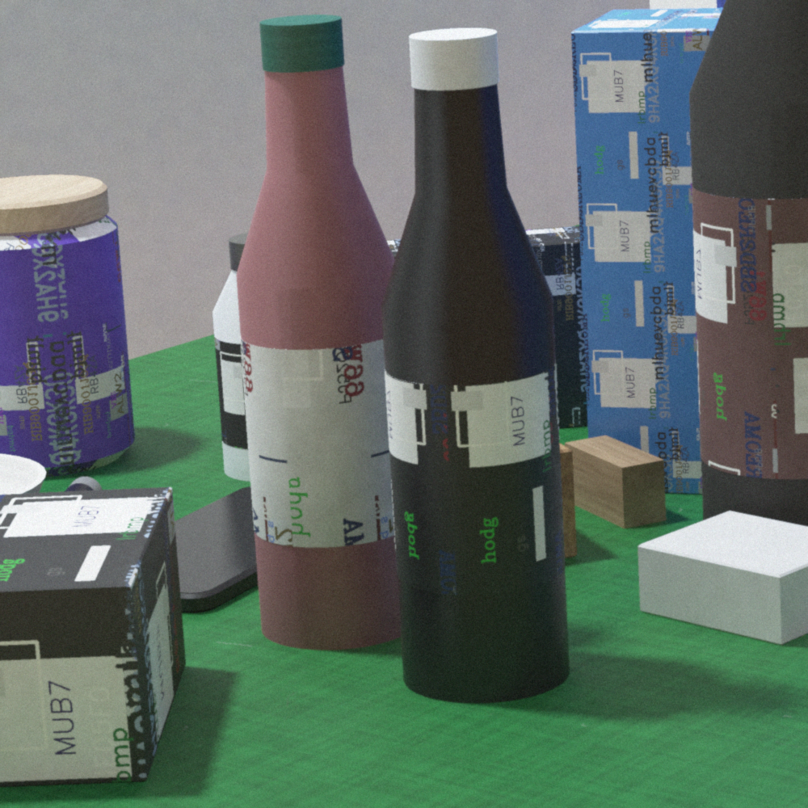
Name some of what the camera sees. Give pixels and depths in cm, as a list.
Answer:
- block (618, 481): 122.6 cm

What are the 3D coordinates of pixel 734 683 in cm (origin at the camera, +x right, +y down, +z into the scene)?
(11.6, 9.9, 103.7)

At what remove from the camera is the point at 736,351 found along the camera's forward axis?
113.8 centimetres

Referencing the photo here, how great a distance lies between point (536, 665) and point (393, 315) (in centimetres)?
13.4

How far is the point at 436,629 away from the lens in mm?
1031

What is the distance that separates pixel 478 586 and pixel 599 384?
26.5 centimetres

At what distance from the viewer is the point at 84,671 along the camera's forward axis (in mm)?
968

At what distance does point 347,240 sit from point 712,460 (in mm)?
189

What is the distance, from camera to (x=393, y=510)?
1.04 meters

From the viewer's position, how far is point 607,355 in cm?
126.6

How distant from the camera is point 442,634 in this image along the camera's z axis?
1.03m

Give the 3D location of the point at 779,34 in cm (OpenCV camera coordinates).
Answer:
(14.1, -13.9, 111.0)

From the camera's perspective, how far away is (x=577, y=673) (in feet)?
3.47

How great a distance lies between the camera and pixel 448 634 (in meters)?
1.03

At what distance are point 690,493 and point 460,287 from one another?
300mm

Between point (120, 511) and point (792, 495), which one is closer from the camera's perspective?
point (120, 511)

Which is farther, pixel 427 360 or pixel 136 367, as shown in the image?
pixel 136 367

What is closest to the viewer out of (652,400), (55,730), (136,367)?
(55,730)
